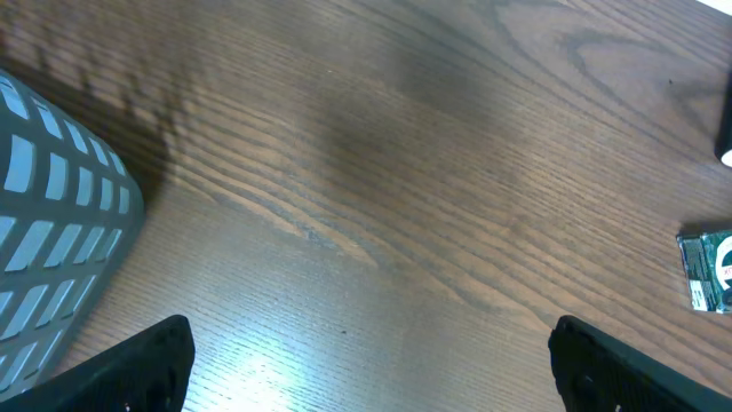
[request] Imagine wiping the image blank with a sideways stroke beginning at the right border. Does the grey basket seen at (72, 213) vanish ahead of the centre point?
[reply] no
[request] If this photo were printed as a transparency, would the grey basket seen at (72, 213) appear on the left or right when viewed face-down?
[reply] right
